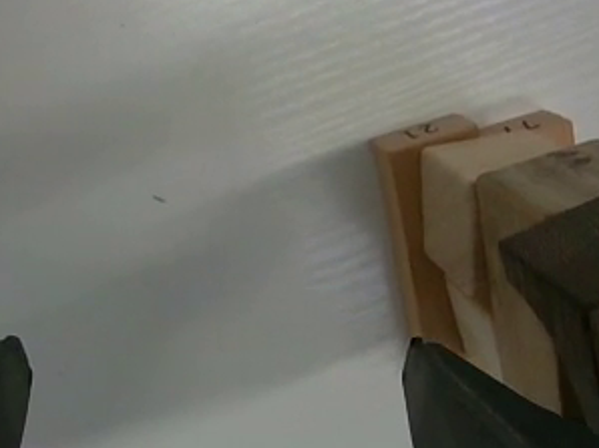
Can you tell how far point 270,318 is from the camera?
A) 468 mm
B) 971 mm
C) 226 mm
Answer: C
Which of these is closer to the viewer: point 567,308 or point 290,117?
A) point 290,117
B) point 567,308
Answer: B
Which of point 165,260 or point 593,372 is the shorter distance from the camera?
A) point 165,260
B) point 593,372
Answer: B
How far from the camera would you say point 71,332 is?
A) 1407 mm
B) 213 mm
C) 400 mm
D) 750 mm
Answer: B
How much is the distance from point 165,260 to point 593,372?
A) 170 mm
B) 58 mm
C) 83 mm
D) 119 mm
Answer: D
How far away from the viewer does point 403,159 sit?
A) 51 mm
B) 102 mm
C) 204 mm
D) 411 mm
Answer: C
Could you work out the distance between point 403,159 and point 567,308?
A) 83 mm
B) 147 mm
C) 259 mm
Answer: A
